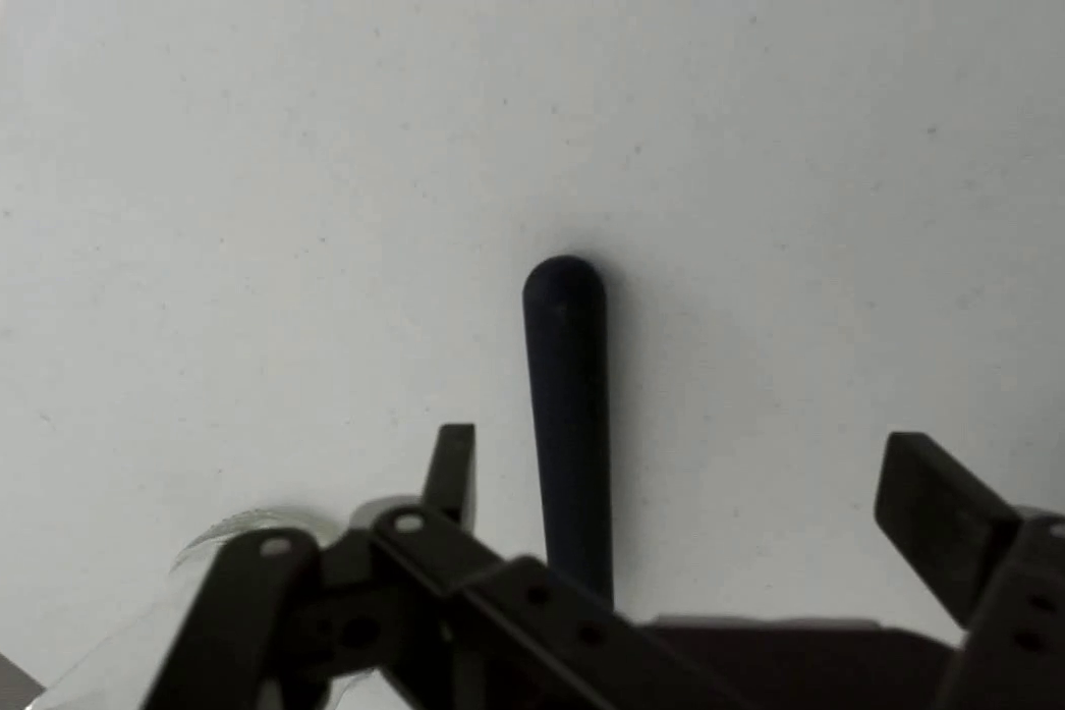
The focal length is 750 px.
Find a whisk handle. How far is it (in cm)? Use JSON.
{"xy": [571, 428], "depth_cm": 22.5}
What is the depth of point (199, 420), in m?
0.292
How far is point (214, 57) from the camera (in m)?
0.225
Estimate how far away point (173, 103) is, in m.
0.236
